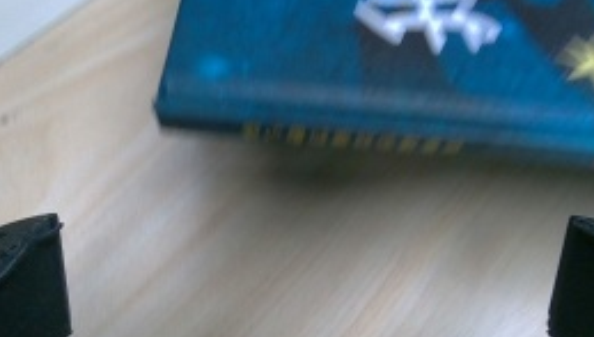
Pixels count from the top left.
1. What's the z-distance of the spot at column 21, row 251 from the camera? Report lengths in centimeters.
6.7 cm
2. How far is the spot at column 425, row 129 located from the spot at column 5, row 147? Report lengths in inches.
4.7 in
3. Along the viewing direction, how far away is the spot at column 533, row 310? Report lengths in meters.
0.135 m
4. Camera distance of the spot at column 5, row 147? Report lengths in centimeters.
14.4 cm
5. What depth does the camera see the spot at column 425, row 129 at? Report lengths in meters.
0.114 m
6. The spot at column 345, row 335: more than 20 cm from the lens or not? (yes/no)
no
